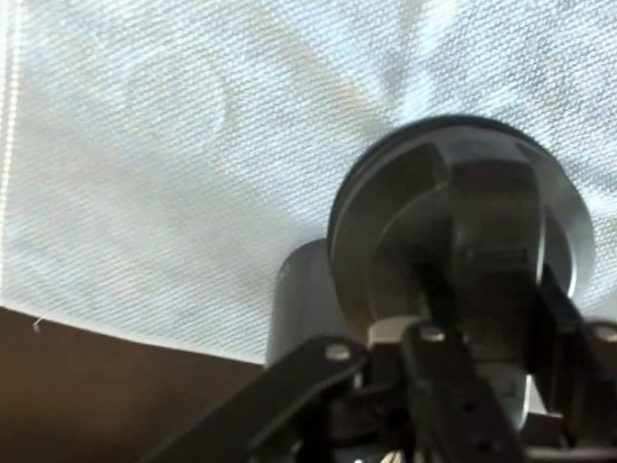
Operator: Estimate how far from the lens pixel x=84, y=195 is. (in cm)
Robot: 50.7 cm
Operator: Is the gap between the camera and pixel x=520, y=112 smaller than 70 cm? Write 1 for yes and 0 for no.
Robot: 1
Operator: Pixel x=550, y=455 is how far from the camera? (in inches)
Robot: 3.7 in
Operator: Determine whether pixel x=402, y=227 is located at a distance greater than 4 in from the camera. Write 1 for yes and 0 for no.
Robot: 1
